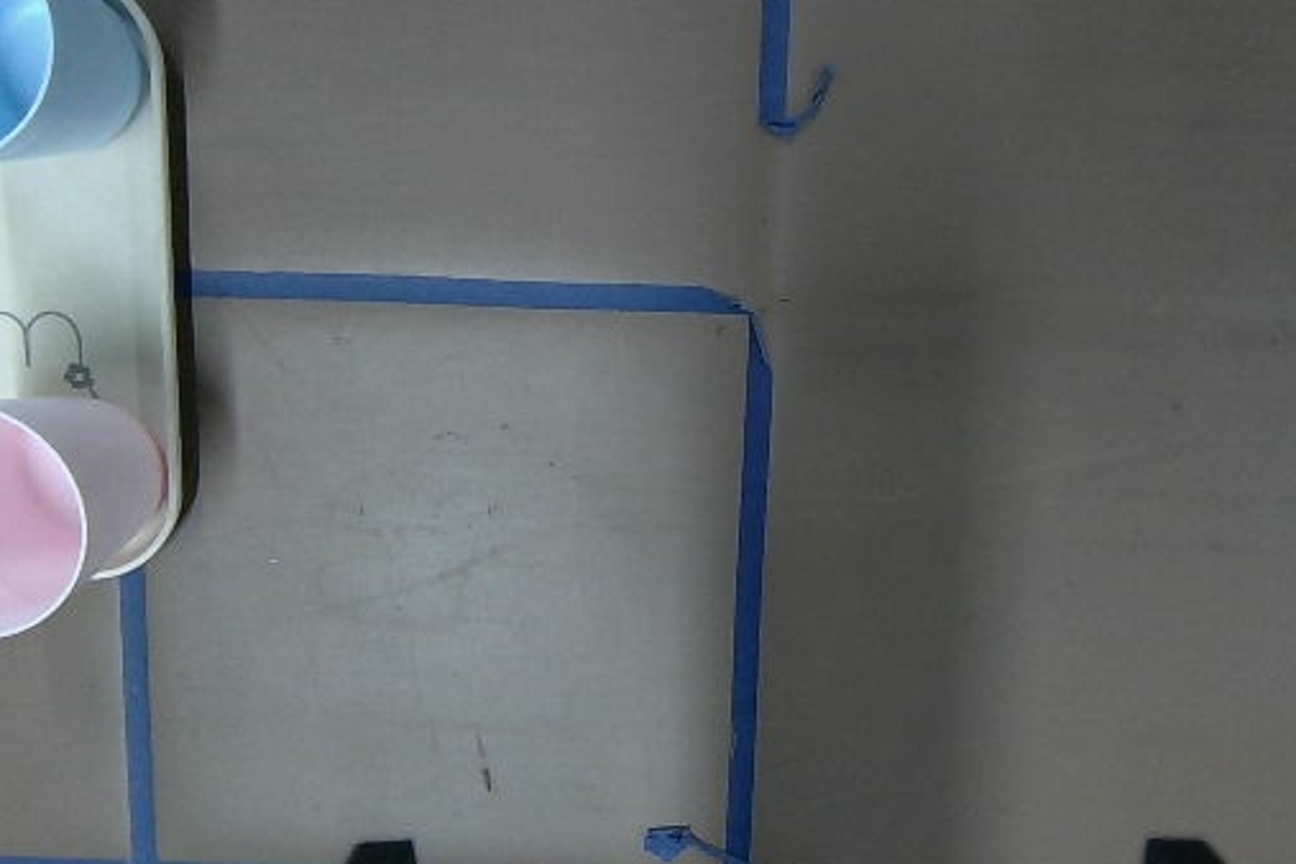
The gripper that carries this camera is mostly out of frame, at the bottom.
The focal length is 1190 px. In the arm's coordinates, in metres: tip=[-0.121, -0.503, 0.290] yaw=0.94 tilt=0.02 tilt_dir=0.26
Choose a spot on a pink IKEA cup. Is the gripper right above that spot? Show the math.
Pink IKEA cup: at (14, 497)
Spot straight below the gripper: (724, 488)
Gap right in the image ≈ -0.265 m
Gap up in the image ≈ 0.005 m
Image right, in the arm's axes = (cos(yaw), sin(yaw)) = (cos(0.94), sin(0.94)) = (0.590, 0.808)
Image up, in the arm's axes = (-sin(yaw), cos(yaw)) = (-0.808, 0.590)
Move = gap right × image right + gap up × image up = -0.265 × (0.590, 0.808) + 0.005 × (-0.808, 0.590) = (-0.160, -0.211) m
Target = tip + move = (-0.121, -0.503) + (-0.160, -0.211) = (-0.281, -0.714) m
Distance to move = √((-0.160)² + (-0.211)²) = 0.265 m
Lined up (within 0.02 m)? 0.265 ≥ 0.02, so no
